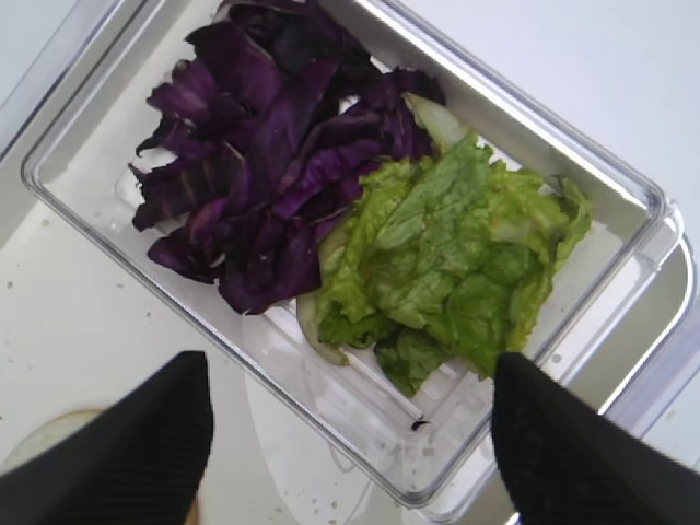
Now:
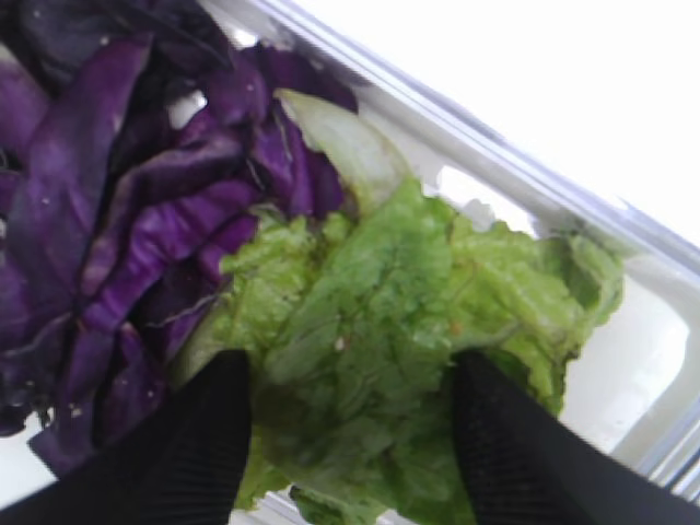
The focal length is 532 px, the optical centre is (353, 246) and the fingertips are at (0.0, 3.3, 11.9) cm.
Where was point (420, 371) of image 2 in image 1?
[469, 244]
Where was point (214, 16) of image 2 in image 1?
[370, 57]
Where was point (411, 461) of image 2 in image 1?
[458, 313]
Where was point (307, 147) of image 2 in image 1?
[416, 124]
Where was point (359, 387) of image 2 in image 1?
[432, 253]
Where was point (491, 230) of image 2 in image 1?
[517, 171]
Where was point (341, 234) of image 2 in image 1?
[429, 165]
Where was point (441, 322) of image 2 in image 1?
[484, 211]
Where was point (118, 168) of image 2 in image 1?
[313, 122]
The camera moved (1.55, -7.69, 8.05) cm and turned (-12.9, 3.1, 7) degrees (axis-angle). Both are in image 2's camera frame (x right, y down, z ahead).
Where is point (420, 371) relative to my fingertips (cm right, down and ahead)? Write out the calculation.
Same point in image 1: (469, 244)
Lens distortion: small
Without the rotation = (469, 244) rotated by (12.9, -3.1, -7) degrees = (434, 110)
Parallax in y = 110 - 371 = -261 px
Pixels from centre = 110 - 246 = -136 px
Depth = (focal length · move down - pixels from centre · move ahead) / parallax = (532 · (-7.69) - (-136) · 8.05) / (-261) = (-4091.08 - (-1094.8)) / (-261) = -2996.28 / (-261) = 11.5 cm
Right of the camera = (x - centre x) · depth / focal length = (420 - 353) · 11.5 / 532 = 1.4 cm
Down from the camera = (y - centre y) · depth / focal length = (371 - 246) · 11.5 / 532 = 2.7 cm
Offset = (right, down, depth) - fingertips = (1.4, 2.7, 11.5) - (0.0, 3.3, 11.9) = (1.4, -0.6, -0.4) cm
Would closing now pinch that exact spot? yes
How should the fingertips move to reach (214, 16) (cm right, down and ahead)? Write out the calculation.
Same point in image 1: (370, 57)
Lens distortion: small
Without the rotation = (370, 57) rotated by (12.9, -3.1, -7) degrees = (308, -91)
Parallax in y = -91 - 16 = -107 px
Pixels from centre = -91 - 246 = -337 px
Depth = (focal length · move down - pixels from centre · move ahead) / parallax = (532 · (-7.69) - (-337) · 8.05) / (-107) = (-4091.08 - (-2712.85)) / (-107) = -1378.23 / (-107) = 12.9 cm
Right of the camera = (x - centre x) · depth / focal length = (214 - 353) · 12.9 / 532 = -3.4 cm
Down from the camera = (y - centre y) · depth / focal length = (16 - 246) · 12.9 / 532 = -5.6 cm
Offset = (right, down, depth) - fingertips = (-3.4, -5.6, 12.9) - (0.0, 3.3, 11.9) = (-3.4, -8.9, 1.0) cm
Would closing now pinch that exact spot? no
